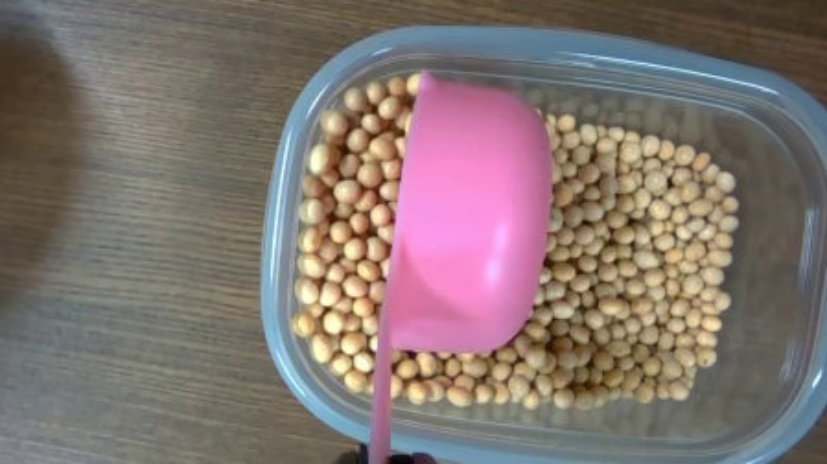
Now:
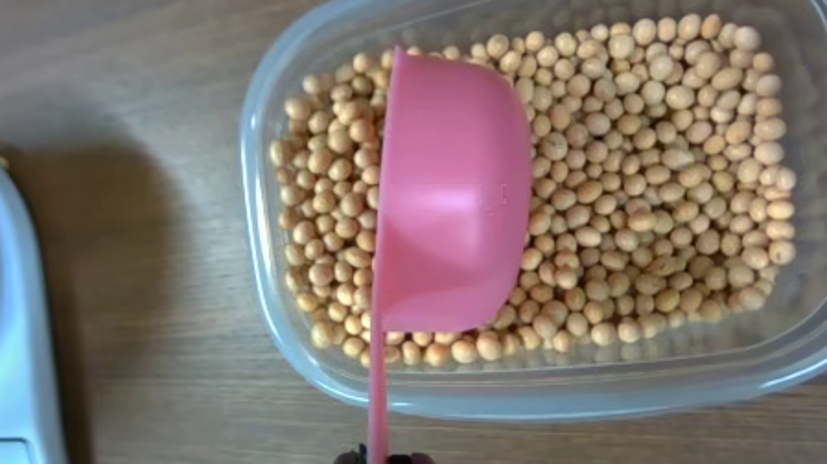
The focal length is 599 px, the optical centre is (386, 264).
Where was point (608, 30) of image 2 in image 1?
[624, 135]
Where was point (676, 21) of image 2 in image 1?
[675, 146]
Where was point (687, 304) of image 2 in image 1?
[628, 384]
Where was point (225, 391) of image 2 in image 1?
[114, 370]
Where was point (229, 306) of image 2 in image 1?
[143, 278]
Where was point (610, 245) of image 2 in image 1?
[579, 320]
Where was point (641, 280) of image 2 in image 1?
[599, 357]
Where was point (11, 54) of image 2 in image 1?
out of view
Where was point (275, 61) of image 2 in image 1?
[347, 64]
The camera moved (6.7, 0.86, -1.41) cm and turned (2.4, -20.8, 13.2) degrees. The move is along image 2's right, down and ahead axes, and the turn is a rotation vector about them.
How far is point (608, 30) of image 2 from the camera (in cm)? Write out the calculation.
In image 1: (624, 135)
Lens distortion: small
Corrected for the turn = (624, 135) rotated by (-2.4, 20.8, -13.2) degrees = (880, 42)
Disparity in x = 880 - 608 = 272 px
Pixels from centre = 880 - 386 = 494 px
Depth = (focal length × move right - pixels from centre × move ahead) / disparity = (599 × 6.7 - 494 × (-1.41)) / 272 = (4013.3 - (-696.54)) / 272 = 4709.84 / 272 = 17.3 cm
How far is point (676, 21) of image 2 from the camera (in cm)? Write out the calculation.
In image 1: (675, 146)
Lens distortion: small
Corrected for the turn = (675, 146) rotated by (-2.4, 20.8, -13.2) degrees = (962, 32)
Disparity in x = 962 - 676 = 286 px
Pixels from centre = 962 - 386 = 576 px
Depth = (focal length × move right - pixels from centre × move ahead) / disparity = (599 × 6.7 - 576 × (-1.41)) / 286 = (4013.3 - (-812.16)) / 286 = 4825.46 / 286 = 16.9 cm
